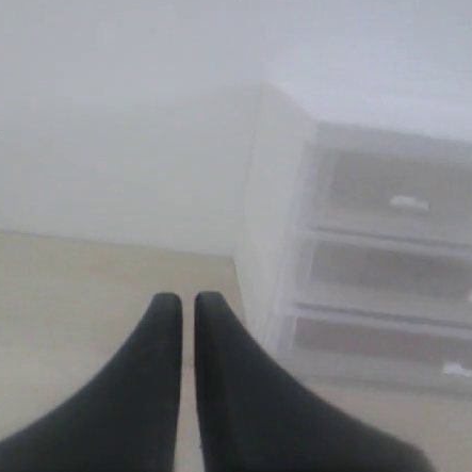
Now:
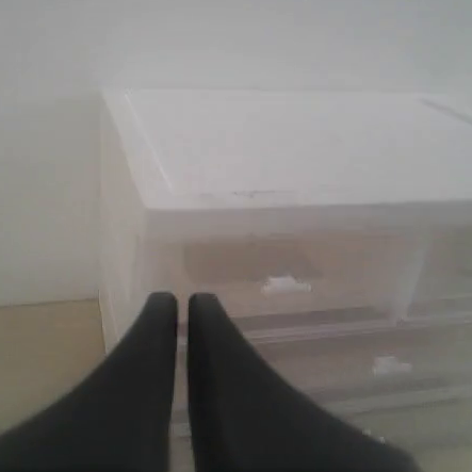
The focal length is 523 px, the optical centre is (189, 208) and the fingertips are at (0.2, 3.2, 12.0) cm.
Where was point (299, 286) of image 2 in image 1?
[419, 204]
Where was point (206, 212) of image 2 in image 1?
[361, 127]
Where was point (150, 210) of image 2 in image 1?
[320, 122]
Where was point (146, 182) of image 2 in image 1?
[314, 113]
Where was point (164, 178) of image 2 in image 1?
[326, 113]
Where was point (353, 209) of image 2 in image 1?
[469, 144]
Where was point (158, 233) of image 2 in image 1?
[324, 141]
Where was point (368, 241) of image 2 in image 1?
out of view
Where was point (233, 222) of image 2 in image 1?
[379, 137]
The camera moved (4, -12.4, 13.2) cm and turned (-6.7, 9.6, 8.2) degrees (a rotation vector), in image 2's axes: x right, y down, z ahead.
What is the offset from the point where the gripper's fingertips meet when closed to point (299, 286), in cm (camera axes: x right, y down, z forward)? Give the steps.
Match in image 1: (419, 204)
Lens distortion: small
Corrected for the turn = (419, 204) rotated by (6.7, -9.6, -8.2) degrees = (316, 119)
Disparity in y = 119 - 286 = -167 px
Pixels from centre = 119 - 208 = -89 px
Depth = (focal length * move down - pixels from centre * move ahead) / disparity = (523 * (-12.4) - (-89) * 13.2) / (-167) = (-6485.2 - (-1174.8)) / (-167) = -5310.4 / (-167) = 31.8 cm
Right of the camera = (x - centre x) * depth / focal length = (299 - 189) * 31.8 / 523 = 6.7 cm
Down from the camera = (y - centre y) * depth / focal length = (286 - 208) * 31.8 / 523 = 4.7 cm
From the fingertips = (right, down, depth) - fingertips = (6.7, 4.7, 31.8) - (0.2, 3.2, 12.0) = (6.5, 1.5, 19.8) cm
Between the fingers? no
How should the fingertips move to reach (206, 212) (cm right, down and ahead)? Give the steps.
Match in image 1: (361, 127)
Lens distortion: small
Corrected for the turn = (361, 127) rotated by (6.7, -9.6, -8.2) degrees = (254, 50)
Disparity in y = 50 - 212 = -162 px
Pixels from centre = 50 - 208 = -158 px
Depth = (focal length * move down - pixels from centre * move ahead) / disparity = (523 * (-12.4) - (-158) * 13.2) / (-162) = (-6485.2 - (-2085.6)) / (-162) = -4399.6 / (-162) = 27.2 cm
Right of the camera = (x - centre x) * depth / focal length = (206 - 189) * 27.2 / 523 = 0.9 cm
Down from the camera = (y - centre y) * depth / focal length = (212 - 208) * 27.2 / 523 = 0.2 cm
From the fingertips = (right, down, depth) - fingertips = (0.9, 0.2, 27.2) - (0.2, 3.2, 12.0) = (0.7, -3.0, 15.2) cm
Between the fingers? no
